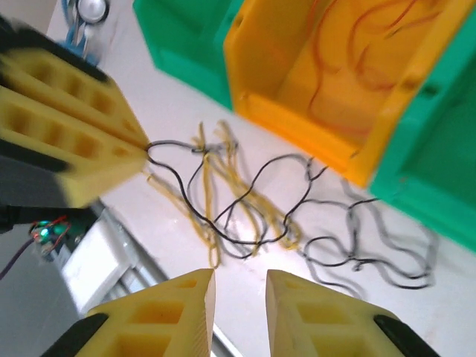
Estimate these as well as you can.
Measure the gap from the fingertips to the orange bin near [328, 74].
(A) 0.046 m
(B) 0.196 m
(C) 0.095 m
B
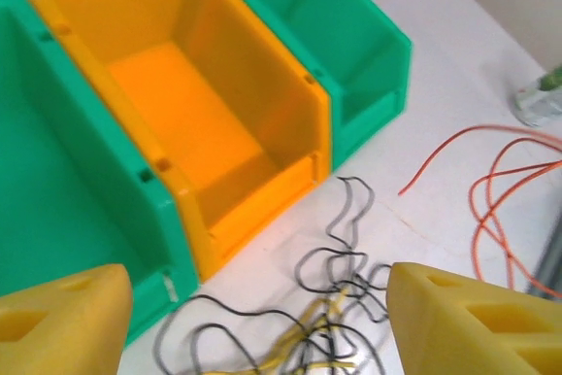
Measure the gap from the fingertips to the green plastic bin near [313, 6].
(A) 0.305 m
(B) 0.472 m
A
